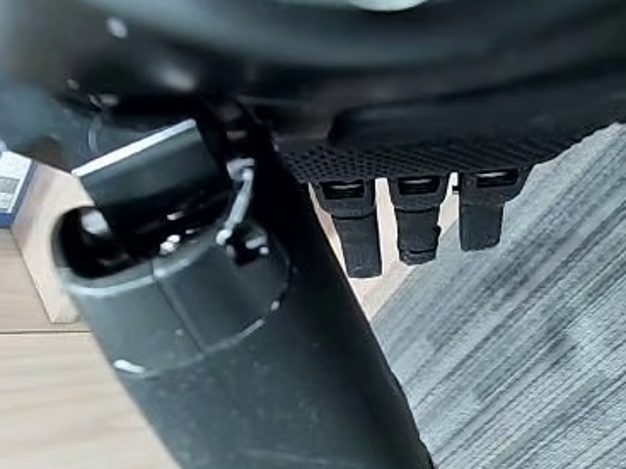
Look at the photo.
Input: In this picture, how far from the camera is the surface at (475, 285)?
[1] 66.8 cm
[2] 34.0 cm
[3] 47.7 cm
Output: 1
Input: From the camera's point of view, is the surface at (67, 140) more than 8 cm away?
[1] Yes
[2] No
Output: 2
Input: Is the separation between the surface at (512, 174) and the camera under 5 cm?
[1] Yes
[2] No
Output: 2
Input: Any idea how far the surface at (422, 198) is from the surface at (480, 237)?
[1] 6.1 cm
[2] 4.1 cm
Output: 2
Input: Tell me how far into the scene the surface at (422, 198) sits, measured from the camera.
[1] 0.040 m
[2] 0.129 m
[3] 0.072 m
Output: 2
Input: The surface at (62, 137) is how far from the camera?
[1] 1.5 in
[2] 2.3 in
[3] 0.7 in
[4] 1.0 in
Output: 2
